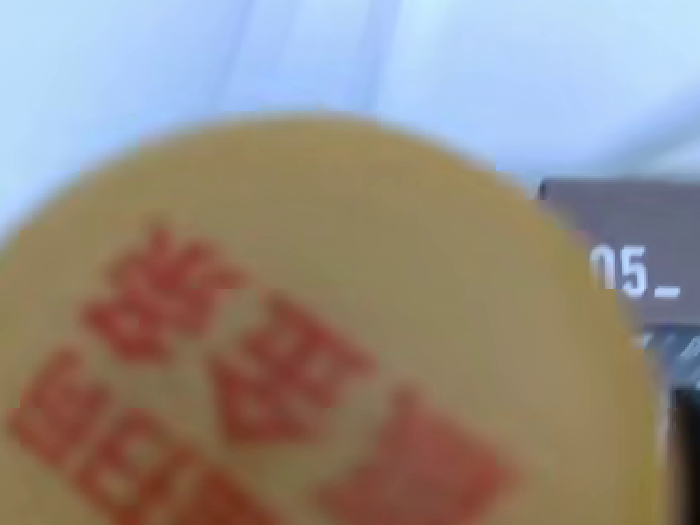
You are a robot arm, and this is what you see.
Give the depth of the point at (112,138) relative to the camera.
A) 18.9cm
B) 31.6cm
B)
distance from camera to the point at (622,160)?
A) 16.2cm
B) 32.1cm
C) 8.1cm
B)
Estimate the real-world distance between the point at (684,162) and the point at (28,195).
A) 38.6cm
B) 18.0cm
B)
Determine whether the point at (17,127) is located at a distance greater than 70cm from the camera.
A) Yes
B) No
B)
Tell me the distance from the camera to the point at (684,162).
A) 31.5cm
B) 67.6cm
A)
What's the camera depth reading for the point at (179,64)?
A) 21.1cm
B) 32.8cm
B)
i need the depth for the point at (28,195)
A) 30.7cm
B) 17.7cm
A)
